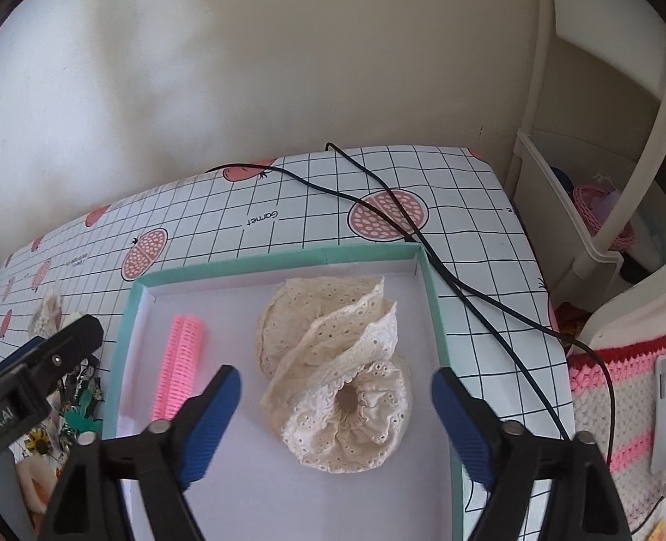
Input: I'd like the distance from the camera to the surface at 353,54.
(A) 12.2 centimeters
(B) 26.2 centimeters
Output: B
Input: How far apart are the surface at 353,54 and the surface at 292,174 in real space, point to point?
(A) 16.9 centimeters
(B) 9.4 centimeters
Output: A
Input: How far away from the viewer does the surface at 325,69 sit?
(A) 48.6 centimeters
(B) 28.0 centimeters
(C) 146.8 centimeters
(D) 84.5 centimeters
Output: B
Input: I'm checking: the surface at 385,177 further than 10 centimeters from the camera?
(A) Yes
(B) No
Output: A
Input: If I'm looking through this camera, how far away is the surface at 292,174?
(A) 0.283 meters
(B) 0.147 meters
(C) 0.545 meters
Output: A
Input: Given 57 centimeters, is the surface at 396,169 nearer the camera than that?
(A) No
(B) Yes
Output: B
